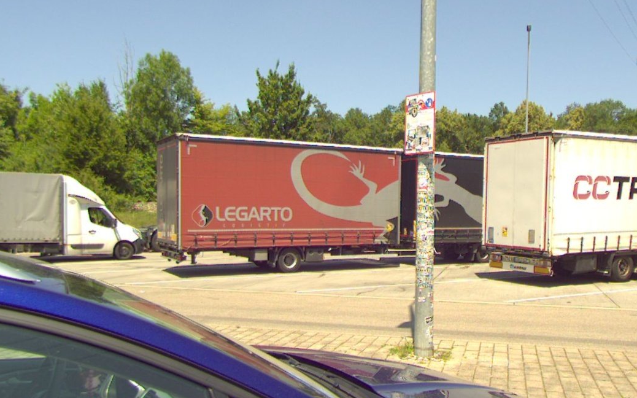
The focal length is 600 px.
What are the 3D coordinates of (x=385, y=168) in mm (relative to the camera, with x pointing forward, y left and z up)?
(20822, -2302, 992)

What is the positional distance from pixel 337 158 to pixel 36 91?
1357 inches

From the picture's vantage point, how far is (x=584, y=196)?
1626 cm

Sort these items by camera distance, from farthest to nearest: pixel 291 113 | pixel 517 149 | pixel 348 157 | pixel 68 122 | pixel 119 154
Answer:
pixel 291 113
pixel 119 154
pixel 68 122
pixel 348 157
pixel 517 149

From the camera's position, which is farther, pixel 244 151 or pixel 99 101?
pixel 99 101

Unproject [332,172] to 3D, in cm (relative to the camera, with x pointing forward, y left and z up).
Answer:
(1987, -50, 83)

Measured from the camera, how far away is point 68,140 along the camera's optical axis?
122ft

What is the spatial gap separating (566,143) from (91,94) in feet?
121

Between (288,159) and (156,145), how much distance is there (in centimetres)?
410

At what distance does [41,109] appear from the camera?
44530 mm

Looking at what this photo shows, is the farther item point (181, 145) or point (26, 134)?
point (26, 134)

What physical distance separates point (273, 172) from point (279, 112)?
25.8 m

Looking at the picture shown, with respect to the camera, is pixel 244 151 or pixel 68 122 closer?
pixel 244 151

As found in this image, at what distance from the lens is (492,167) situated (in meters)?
17.4

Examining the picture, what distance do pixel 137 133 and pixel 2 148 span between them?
8.29 meters

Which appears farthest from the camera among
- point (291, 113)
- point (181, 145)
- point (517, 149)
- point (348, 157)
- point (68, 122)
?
point (291, 113)

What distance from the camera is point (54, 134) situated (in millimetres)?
41633

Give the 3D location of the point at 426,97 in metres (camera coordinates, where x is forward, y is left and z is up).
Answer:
(6.44, -1.15, 1.03)

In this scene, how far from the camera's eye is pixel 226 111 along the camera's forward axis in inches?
1828

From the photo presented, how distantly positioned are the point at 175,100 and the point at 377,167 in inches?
986

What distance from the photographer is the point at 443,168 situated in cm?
2194

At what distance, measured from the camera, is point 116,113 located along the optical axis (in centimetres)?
4523

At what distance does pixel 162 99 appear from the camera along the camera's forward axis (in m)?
41.2
